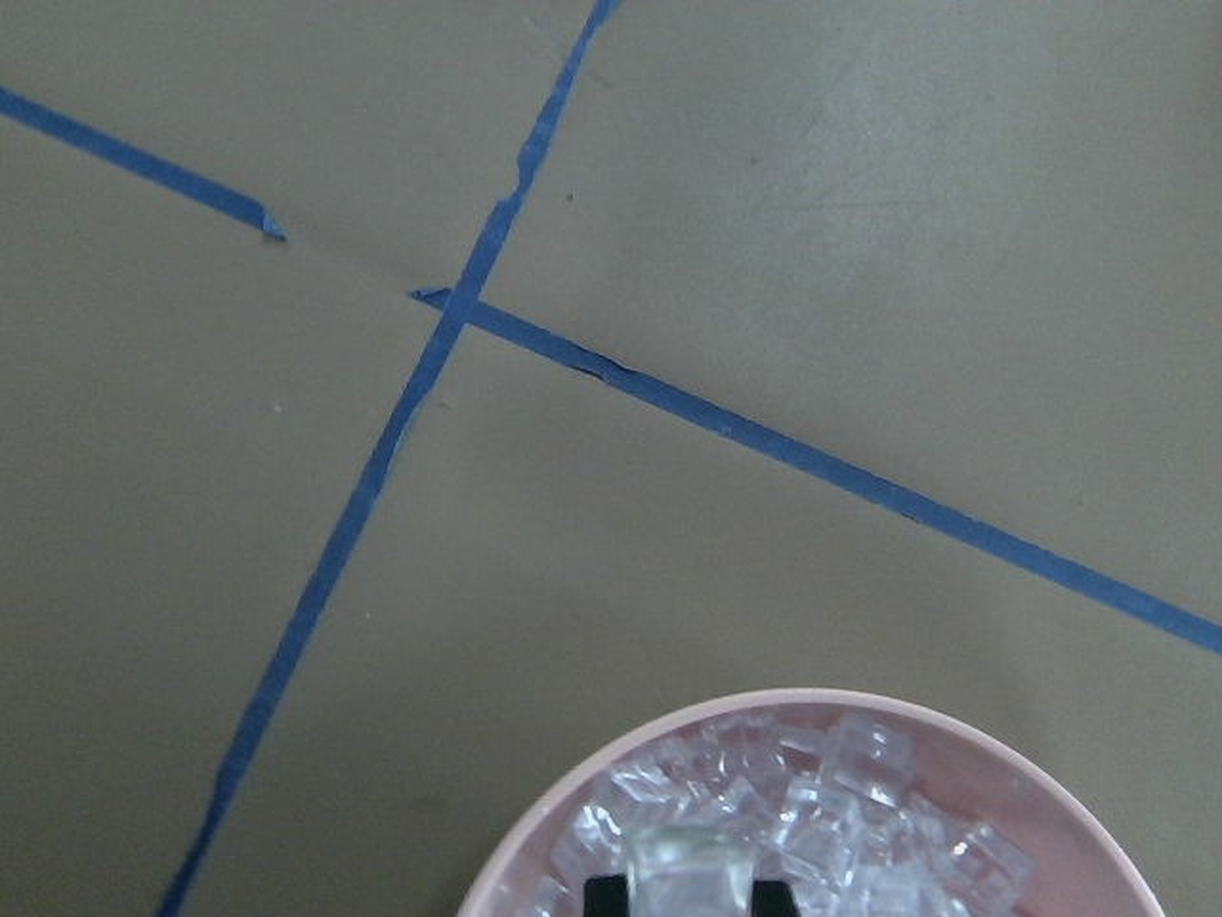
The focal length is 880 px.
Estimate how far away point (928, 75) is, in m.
0.362
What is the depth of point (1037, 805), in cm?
24.3
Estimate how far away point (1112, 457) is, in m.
0.343
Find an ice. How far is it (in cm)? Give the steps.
Pixel: (684, 870)
Edge pixels: (629, 872), (753, 872)
Size in the image = 753 - 629 = 124 px
Real size ≈ 2.4 cm
Distance from the camera = focal length · real size / size in the image = 880 · 2.4 / 124 = 17.0 cm
